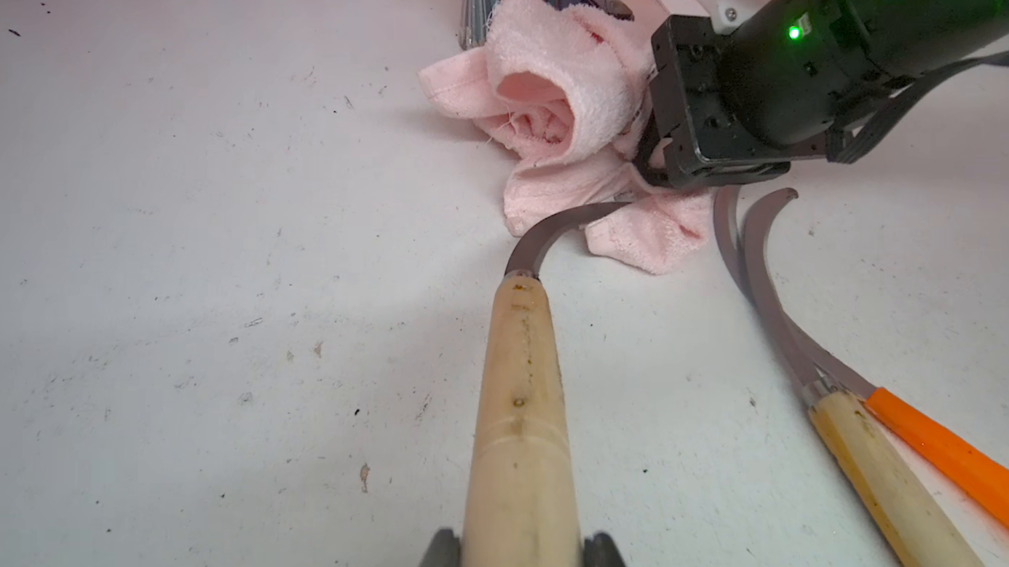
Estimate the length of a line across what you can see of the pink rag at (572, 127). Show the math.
Real size ≈ 16.4 cm
Endpoints: (497, 5), (662, 273)
Size in pixels = sqrt((662 - 497)^2 + (273 - 5)^2) = 315 px
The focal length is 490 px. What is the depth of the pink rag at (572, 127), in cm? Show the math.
Distance = focal length * real size / size in pixels = 490 * 16.4 / 315 = 25.5 cm
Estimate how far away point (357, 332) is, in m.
0.237
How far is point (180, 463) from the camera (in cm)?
19.3
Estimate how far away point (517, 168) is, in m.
0.297
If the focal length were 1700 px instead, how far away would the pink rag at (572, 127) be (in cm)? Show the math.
Distance = focal length * real size / size in pixels = 1700 * 16.4 / 315 = 88.5 cm
